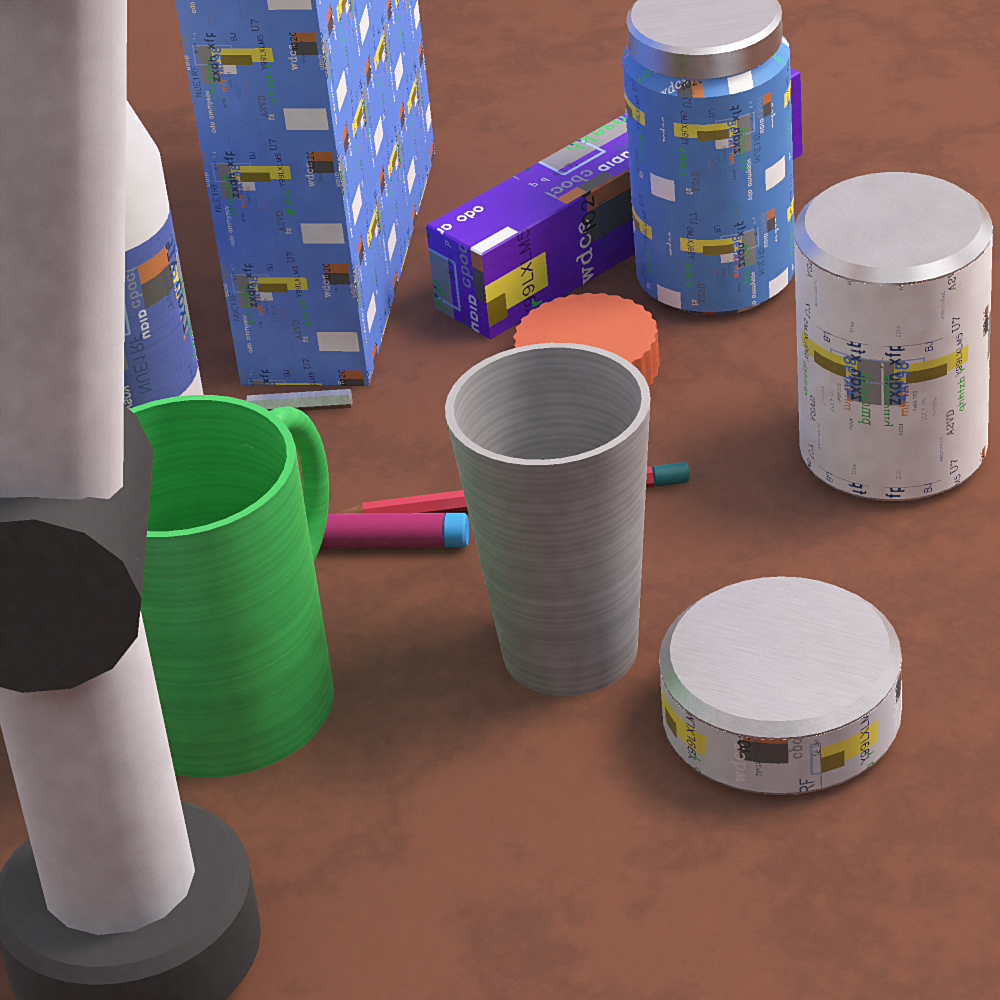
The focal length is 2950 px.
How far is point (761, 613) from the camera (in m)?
1.049
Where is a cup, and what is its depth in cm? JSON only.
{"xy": [557, 509], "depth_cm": 101.2}
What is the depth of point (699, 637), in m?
1.042
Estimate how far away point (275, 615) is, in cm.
102.6
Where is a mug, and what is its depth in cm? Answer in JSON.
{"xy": [235, 581], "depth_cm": 100.7}
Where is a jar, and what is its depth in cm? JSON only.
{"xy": [710, 152], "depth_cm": 120.1}
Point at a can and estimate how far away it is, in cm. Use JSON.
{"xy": [781, 685], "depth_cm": 101.9}
